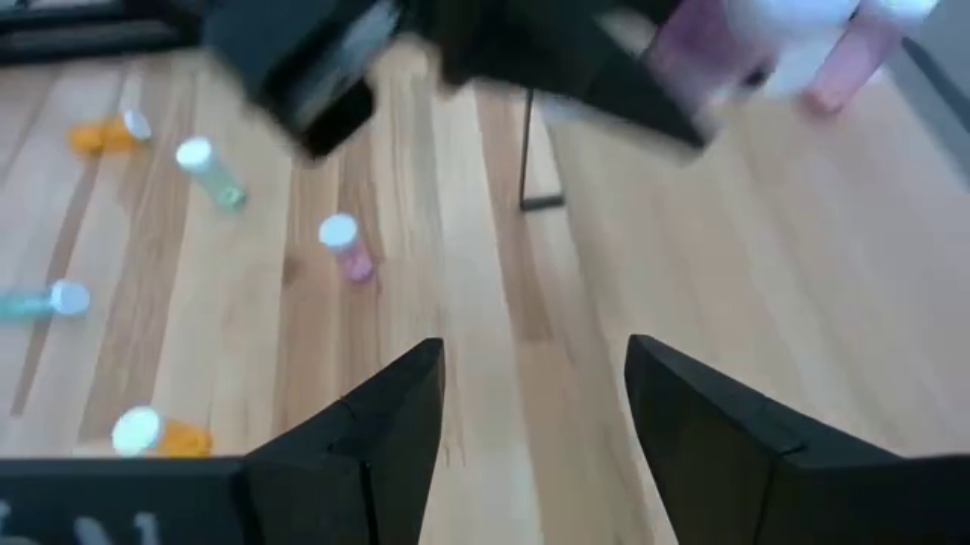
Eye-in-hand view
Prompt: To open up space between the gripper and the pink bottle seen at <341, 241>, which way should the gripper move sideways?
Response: right

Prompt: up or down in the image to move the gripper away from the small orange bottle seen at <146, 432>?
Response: up

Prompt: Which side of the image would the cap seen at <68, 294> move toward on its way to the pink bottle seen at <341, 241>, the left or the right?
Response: right

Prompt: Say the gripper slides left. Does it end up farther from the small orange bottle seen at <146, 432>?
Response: no

